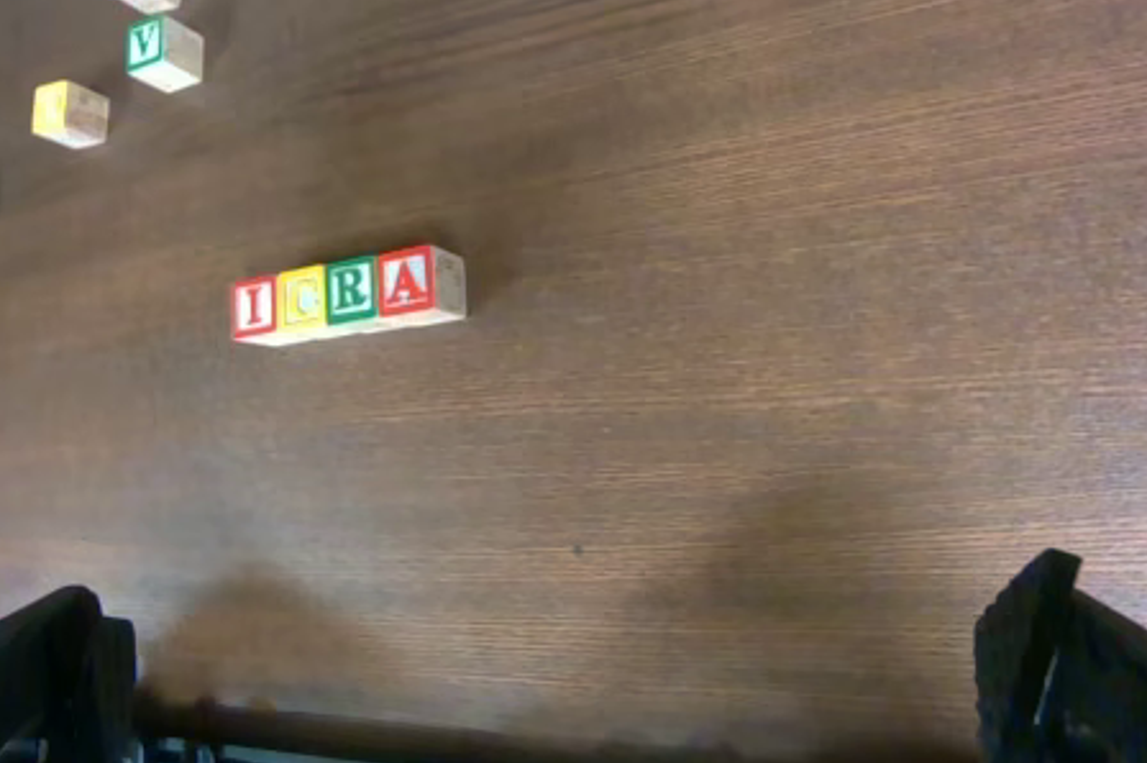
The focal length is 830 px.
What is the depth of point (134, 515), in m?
0.474
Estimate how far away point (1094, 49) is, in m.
0.297
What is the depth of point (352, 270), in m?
0.392
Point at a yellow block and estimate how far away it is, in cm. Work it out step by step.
Pixel: (303, 316)
Edges: (300, 271), (303, 332)
Size in pixels = sqrt((303 - 300)^2 + (332 - 271)^2) = 61 px
Physical size: about 3.0 cm
Distance from the camera = focal length * physical size / size in pixels = 830 * 3.0 / 61 = 40.8 cm
